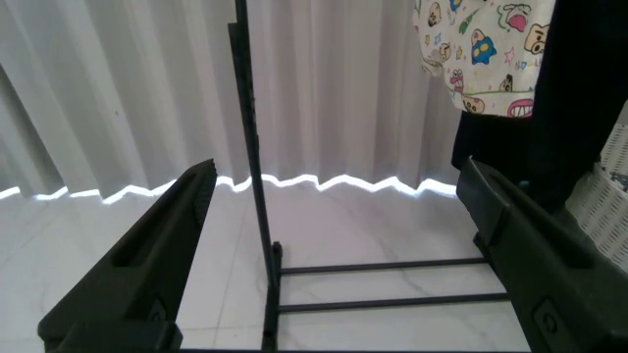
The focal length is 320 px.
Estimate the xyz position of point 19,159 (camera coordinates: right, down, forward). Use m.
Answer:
(-1.128, -0.078, 1.203)

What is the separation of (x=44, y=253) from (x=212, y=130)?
2.206ft

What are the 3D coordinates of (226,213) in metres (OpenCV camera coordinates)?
(-0.334, 0.129, 1.213)

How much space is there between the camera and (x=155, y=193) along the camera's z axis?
129.7 centimetres

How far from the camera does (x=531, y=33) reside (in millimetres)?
491

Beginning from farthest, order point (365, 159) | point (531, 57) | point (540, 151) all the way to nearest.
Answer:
1. point (365, 159)
2. point (540, 151)
3. point (531, 57)

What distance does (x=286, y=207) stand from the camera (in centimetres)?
126.3

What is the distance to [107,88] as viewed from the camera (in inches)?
42.41

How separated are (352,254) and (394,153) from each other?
0.484 m

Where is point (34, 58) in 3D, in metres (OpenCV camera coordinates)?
(-0.912, -0.396, 1.026)

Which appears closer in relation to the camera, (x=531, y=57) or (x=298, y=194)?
(x=531, y=57)

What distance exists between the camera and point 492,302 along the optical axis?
910 millimetres

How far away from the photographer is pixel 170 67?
107.9cm

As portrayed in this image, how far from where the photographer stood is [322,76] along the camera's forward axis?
3.719 feet

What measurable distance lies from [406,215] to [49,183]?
1.430 meters

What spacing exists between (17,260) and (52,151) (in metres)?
0.418

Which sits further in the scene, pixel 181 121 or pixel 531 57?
pixel 181 121

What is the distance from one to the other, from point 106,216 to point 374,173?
105.1cm

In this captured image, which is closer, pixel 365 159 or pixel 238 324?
pixel 238 324

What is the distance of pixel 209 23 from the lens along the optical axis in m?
1.015

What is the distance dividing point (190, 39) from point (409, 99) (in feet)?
2.560

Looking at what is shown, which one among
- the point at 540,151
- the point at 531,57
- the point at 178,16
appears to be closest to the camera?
the point at 531,57

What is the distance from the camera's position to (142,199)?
1.258 metres
